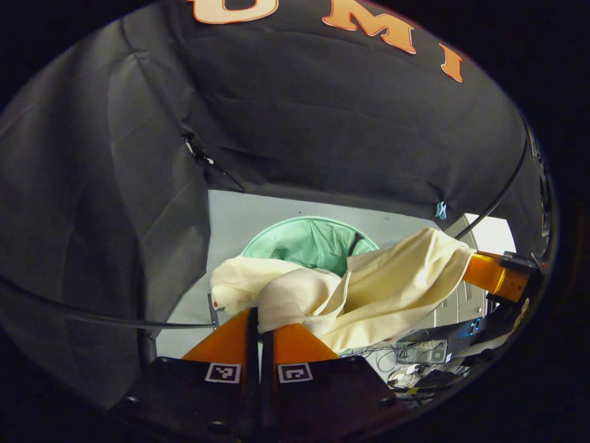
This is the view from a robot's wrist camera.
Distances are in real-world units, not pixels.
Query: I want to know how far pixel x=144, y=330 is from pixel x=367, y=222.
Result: Roughly 128.5 cm
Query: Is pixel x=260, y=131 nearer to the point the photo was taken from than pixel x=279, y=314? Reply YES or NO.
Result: NO
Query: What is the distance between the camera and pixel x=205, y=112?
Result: Roughly 63.2 cm
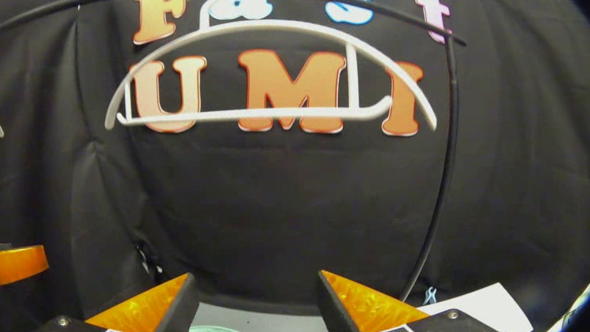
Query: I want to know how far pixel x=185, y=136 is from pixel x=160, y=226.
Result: Roughly 53.9 cm
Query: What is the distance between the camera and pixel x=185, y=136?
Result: Roughly 84.1 cm
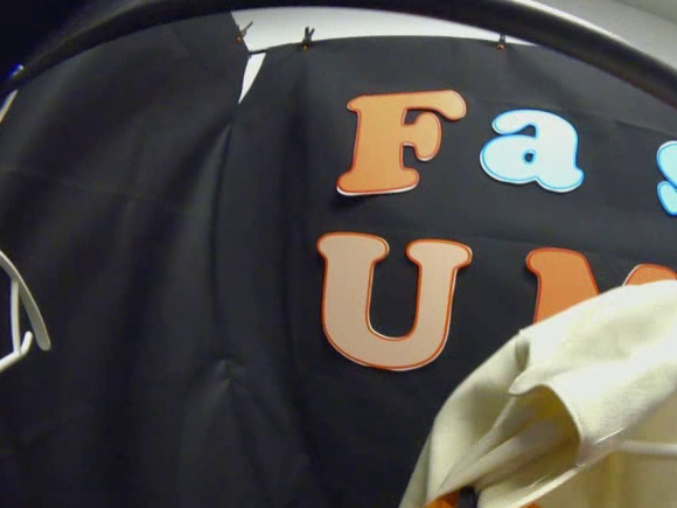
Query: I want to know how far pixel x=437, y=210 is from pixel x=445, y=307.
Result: Roughly 23.1 cm
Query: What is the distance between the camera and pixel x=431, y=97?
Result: Roughly 84.2 cm
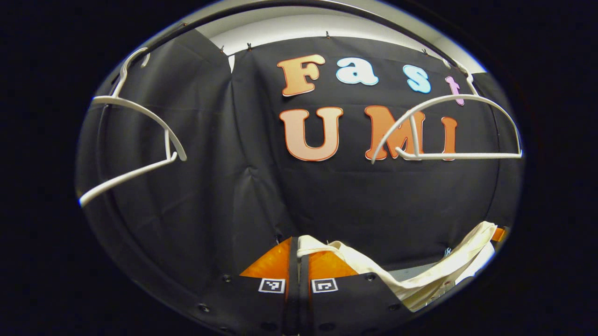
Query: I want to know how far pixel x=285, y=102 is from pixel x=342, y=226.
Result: Roughly 88.3 cm
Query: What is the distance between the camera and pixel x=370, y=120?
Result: Roughly 65.5 cm
